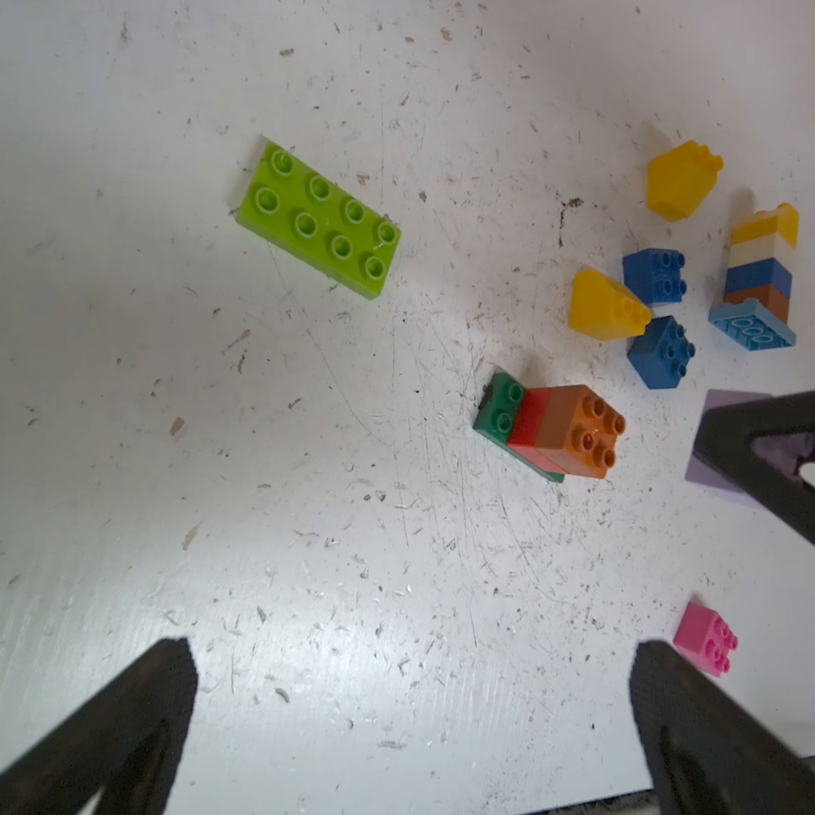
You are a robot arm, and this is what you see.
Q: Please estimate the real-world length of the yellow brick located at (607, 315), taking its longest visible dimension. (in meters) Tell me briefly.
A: I make the yellow brick located at (607, 315) about 0.045 meters.
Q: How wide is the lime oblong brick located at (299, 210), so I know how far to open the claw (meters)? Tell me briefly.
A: 0.034 meters
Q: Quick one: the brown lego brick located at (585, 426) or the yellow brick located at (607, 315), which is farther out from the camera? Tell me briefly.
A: The yellow brick is more distant.
